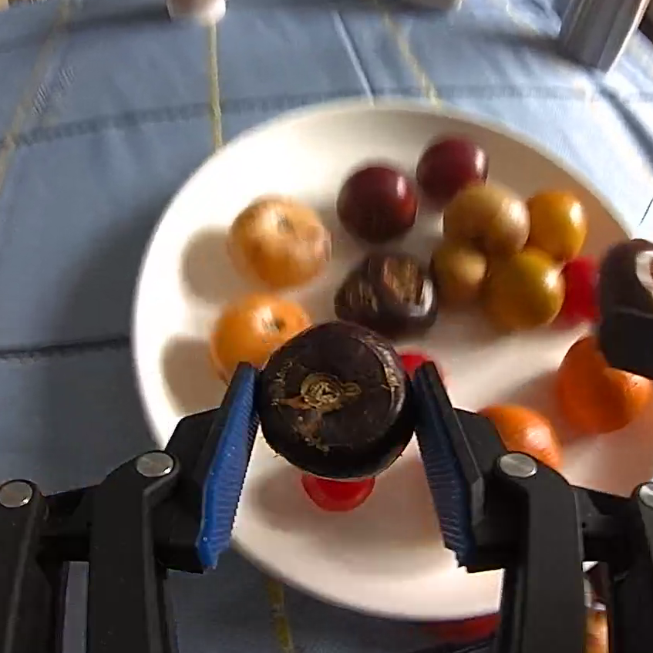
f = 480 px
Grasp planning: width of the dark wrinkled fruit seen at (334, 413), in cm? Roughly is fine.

4 centimetres

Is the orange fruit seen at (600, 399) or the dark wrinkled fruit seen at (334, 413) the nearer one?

the dark wrinkled fruit

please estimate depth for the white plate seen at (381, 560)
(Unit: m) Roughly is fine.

0.15 metres

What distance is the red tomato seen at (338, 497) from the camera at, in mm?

152 millimetres

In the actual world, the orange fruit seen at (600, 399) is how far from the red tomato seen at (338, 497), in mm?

114 millimetres

